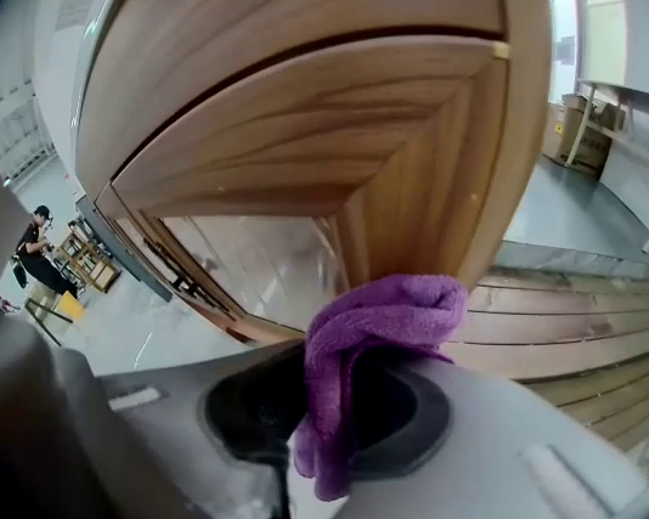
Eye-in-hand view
Question: Which one is more in the foreground, the point at (500, 268) or the point at (468, 321)?
Answer: point at (468, 321)

Question: How far are the point at (500, 268) and the point at (495, 297) from each other, in cm?
Answer: 13.6

Question: Range to the point at (165, 292), in cm?
Answer: 94.2

Question: What's the distance to the point at (485, 348) from the camera position, in cm?
Answer: 35.3

Question: Estimate depth: the point at (498, 282). Answer in cm.
Answer: 45.5

Question: How far from the camera would you say the point at (495, 297) is, in cm?
Answer: 42.9

Question: What's the depth to the point at (213, 332), in cm?
Answer: 76.7

Question: Distance between the point at (485, 348) and the point at (498, 282) please
Answer in cm.
Answer: 23.9

